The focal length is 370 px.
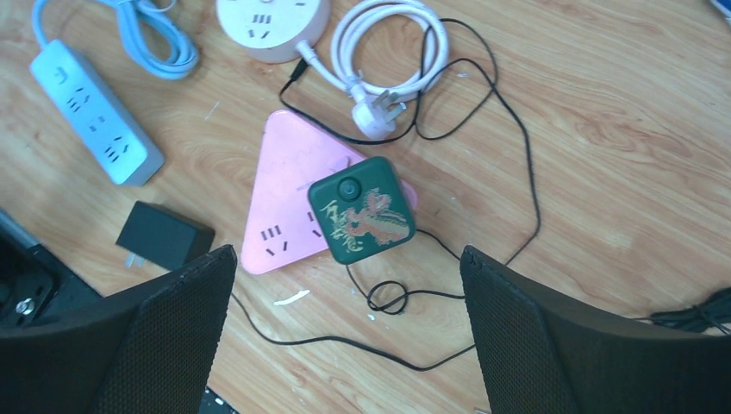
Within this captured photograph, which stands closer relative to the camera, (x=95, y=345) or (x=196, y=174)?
(x=95, y=345)

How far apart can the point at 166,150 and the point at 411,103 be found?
243 mm

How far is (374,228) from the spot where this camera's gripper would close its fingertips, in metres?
0.081

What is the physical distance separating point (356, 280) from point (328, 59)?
0.661 ft

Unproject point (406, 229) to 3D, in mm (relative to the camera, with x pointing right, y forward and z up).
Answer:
(27, 226, -15)

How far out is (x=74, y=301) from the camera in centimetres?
36.7

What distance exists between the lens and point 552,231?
291mm

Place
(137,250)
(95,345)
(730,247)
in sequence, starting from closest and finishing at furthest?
1. (95,345)
2. (730,247)
3. (137,250)

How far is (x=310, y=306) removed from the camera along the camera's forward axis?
322 mm

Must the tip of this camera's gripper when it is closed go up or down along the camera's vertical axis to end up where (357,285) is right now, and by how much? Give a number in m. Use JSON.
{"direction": "down", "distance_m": 0.046}

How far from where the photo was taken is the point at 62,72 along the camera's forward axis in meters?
0.363

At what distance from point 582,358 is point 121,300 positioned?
3.98 inches

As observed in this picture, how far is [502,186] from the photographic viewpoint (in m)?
0.301

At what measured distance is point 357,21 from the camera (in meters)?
0.332

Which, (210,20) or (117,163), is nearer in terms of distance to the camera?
(117,163)

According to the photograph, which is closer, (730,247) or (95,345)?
(95,345)

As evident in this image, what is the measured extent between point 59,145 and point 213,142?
0.182 meters

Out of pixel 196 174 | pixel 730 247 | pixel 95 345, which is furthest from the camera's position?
pixel 196 174

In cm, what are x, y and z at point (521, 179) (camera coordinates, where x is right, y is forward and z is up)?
(12.9, 29.9, 2.0)

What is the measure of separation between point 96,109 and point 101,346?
1.204ft

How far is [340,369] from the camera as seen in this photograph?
1.022ft

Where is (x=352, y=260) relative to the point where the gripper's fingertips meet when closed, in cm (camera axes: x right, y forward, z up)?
(0.0, 8.5, -1.6)

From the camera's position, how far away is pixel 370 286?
0.313 meters

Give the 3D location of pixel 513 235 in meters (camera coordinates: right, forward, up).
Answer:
(0.121, 0.296, -0.025)

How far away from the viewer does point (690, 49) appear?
285 mm

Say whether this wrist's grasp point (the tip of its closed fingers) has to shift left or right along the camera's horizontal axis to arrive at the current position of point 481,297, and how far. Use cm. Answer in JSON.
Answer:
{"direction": "right", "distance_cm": 4.5}

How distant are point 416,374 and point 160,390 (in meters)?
0.244
